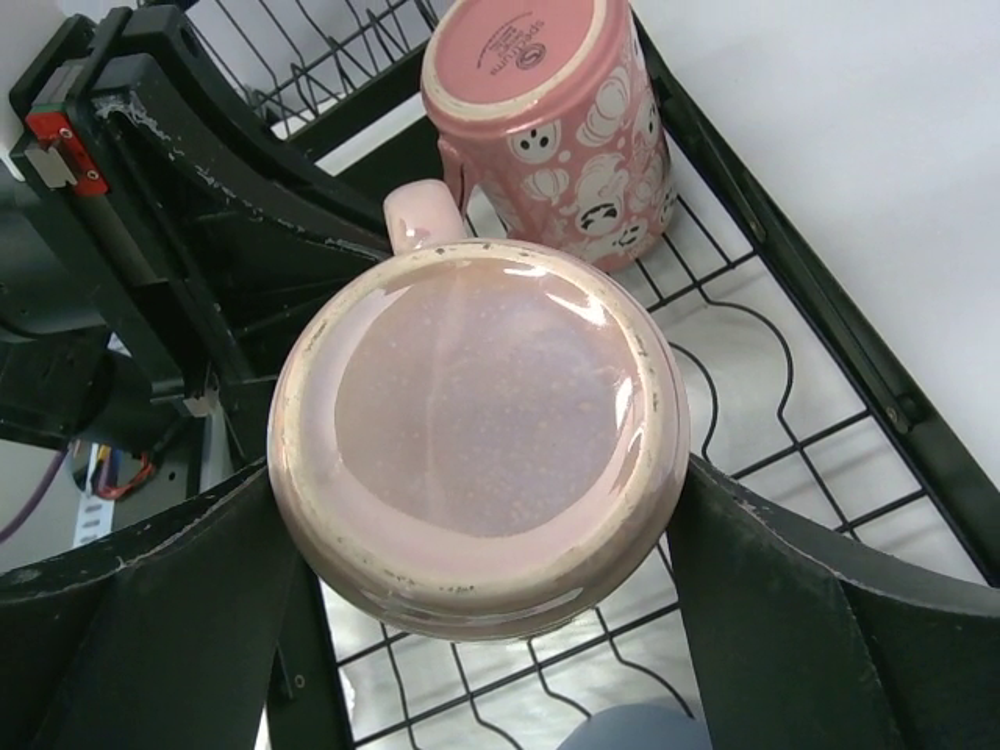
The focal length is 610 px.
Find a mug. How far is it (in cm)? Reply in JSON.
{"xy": [539, 100], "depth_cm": 21.5}
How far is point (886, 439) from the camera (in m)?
0.246
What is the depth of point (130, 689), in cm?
7.3
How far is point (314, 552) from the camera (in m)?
0.109
